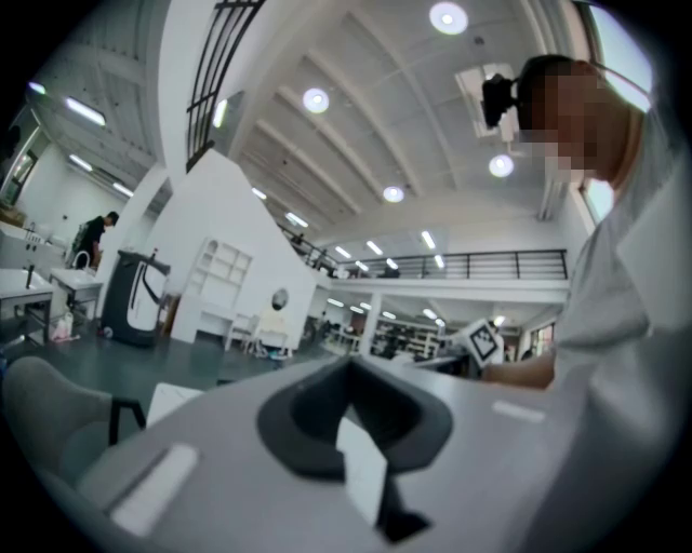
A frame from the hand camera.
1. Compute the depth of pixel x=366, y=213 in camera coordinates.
I'd say 7.04m.
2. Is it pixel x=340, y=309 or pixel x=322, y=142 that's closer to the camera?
It's pixel x=322, y=142.
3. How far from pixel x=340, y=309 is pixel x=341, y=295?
They're about 1.52m apart.
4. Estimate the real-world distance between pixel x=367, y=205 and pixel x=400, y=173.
Around 2.25m.
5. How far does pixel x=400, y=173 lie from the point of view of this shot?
Around 4.88m.
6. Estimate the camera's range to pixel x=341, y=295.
Depth: 8.37m.
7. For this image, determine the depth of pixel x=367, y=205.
Estimated at 6.90m.
